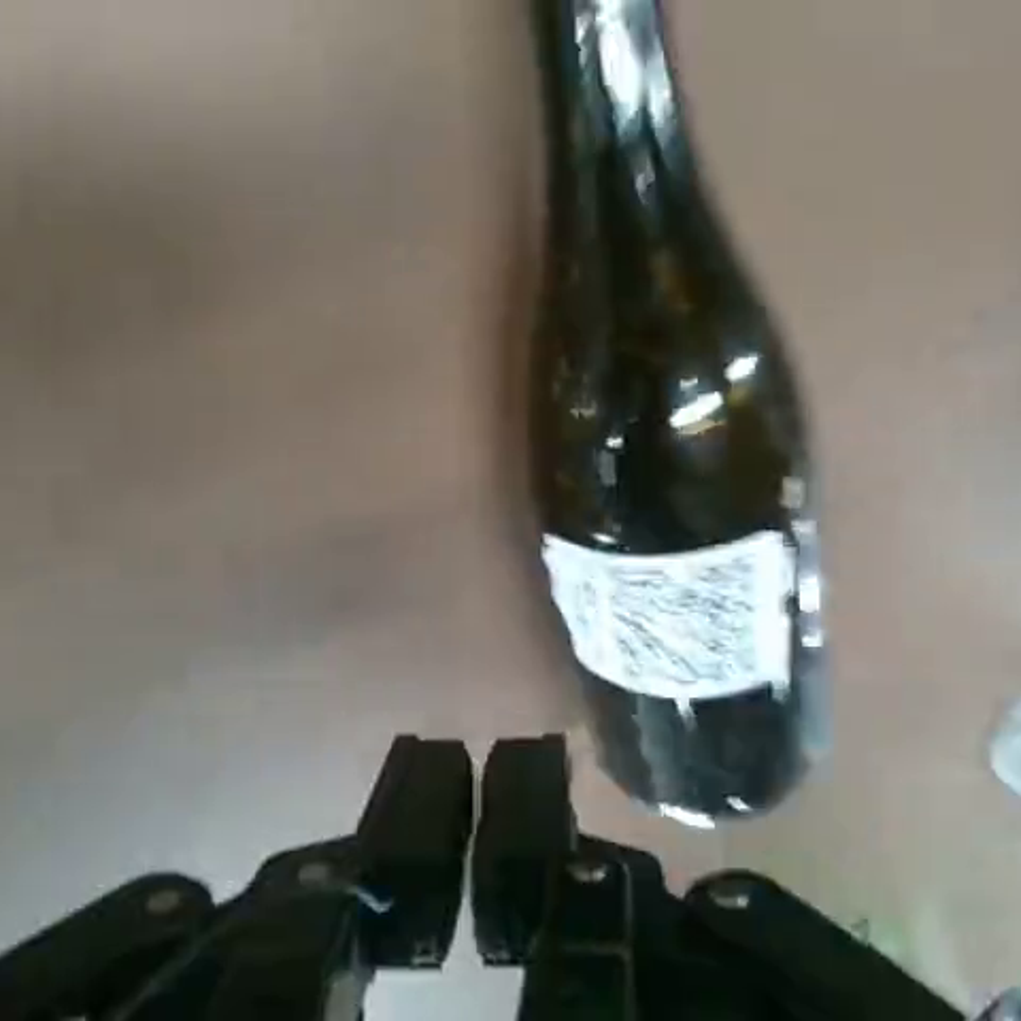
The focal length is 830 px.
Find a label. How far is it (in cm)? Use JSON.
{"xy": [677, 617], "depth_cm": 22.3}
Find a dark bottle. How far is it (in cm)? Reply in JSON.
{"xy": [681, 415], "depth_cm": 20.9}
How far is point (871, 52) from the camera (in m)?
0.26
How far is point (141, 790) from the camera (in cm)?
26.2
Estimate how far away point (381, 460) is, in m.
0.25
